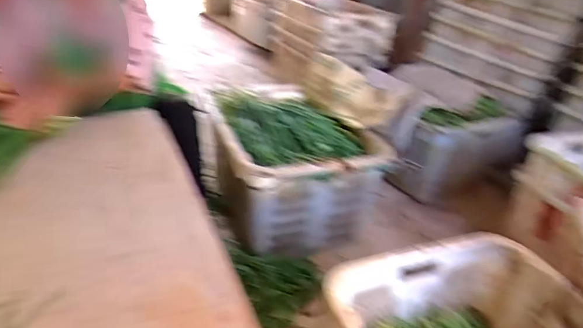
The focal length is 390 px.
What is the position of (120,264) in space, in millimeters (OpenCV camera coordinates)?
(-272, 160, 623)

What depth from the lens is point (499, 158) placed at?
1354mm

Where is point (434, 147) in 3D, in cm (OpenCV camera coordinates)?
(50.1, -5.8, 136.9)

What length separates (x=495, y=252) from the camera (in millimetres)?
825

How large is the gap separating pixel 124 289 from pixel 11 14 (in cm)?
105.8

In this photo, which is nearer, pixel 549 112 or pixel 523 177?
pixel 523 177

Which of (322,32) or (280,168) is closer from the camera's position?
(280,168)

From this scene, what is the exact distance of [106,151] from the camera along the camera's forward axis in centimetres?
85.9

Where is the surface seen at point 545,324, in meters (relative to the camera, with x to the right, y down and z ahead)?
(0.503, 0.318, 0.767)

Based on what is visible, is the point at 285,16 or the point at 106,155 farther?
the point at 285,16

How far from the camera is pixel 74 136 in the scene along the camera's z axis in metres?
0.884

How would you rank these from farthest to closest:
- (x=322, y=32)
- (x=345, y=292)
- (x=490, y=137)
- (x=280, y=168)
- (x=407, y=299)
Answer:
(x=322, y=32), (x=490, y=137), (x=280, y=168), (x=407, y=299), (x=345, y=292)

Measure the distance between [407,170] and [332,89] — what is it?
45.7cm

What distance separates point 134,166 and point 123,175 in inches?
1.33

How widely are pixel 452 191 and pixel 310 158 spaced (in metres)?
0.875

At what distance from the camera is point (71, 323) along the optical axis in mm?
527

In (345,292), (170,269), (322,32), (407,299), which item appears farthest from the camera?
(322,32)

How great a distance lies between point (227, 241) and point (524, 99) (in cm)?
131.9

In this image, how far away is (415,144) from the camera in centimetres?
143.9

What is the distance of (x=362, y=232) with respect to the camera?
3.989 feet

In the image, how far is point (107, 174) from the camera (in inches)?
32.10

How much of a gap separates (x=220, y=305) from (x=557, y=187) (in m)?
0.946

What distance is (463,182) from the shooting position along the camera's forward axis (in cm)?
163.3
